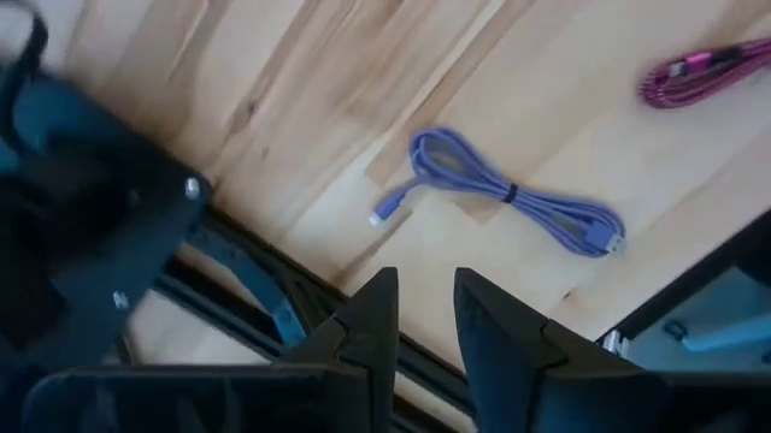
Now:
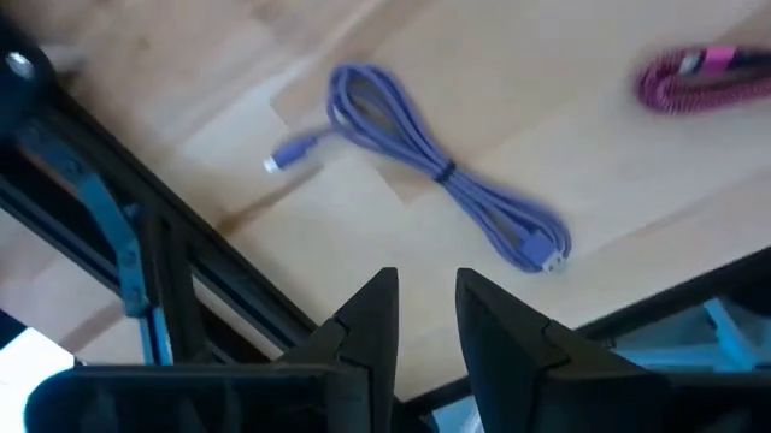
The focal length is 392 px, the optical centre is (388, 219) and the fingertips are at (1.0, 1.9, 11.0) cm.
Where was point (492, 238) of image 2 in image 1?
[558, 236]
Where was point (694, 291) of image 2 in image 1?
[727, 254]
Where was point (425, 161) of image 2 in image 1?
[493, 188]
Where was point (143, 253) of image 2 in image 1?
[295, 309]
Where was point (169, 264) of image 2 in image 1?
[318, 315]
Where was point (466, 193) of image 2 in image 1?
[530, 205]
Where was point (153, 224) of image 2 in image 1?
[293, 288]
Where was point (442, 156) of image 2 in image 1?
[506, 181]
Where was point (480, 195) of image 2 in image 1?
[542, 204]
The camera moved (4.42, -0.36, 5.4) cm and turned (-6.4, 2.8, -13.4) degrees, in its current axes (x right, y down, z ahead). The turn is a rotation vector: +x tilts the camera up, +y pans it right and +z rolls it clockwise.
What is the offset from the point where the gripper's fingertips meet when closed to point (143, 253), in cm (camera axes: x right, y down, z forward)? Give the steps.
In image 1: (295, 309)
Lens distortion: small
Corrected for the turn = (295, 309) rotated by (6.4, -2.8, 13.4) degrees = (263, 239)
Parallax in x = 263 - 143 = 120 px
Pixels from centre = 263 - 388 = -125 px
Depth = (focal length * move right - pixels from centre * move ahead) / parallax = (392 * 4.42 - (-125) * 5.4) / 120 = (1732.64 - (-675)) / 120 = 2407.64 / 120 = 20.1 cm
Right of the camera = (x - centre x) * depth / focal length = (143 - 388) * 20.1 / 392 = -12.6 cm
Down from the camera = (y - centre y) * depth / focal length = (253 - 219) * 20.1 / 392 = 1.7 cm
Offset = (right, down, depth) - fingertips = (-12.6, 1.7, 20.1) - (1.0, 1.9, 11.0) = (-13.6, -0.2, 9.1) cm
Between the fingers? no
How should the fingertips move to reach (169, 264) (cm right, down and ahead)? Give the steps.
In image 1: (318, 315)
Lens distortion: small
Corrected for the turn = (318, 315) rotated by (6.4, -2.8, 13.4) degrees = (284, 250)
Parallax in x = 284 - 169 = 115 px
Pixels from centre = 284 - 388 = -104 px
Depth = (focal length * move right - pixels from centre * move ahead) / parallax = (392 * 4.42 - (-104) * 5.4) / 115 = (1732.64 - (-561.6)) / 115 = 2294.24 / 115 = 19.9 cm
Right of the camera = (x - centre x) * depth / focal length = (169 - 388) * 19.9 / 392 = -11.1 cm
Down from the camera = (y - centre y) * depth / focal length = (264 - 219) * 19.9 / 392 = 2.3 cm
Offset = (right, down, depth) - fingertips = (-11.1, 2.3, 19.9) - (1.0, 1.9, 11.0) = (-12.1, 0.4, 8.9) cm
Between the fingers? no
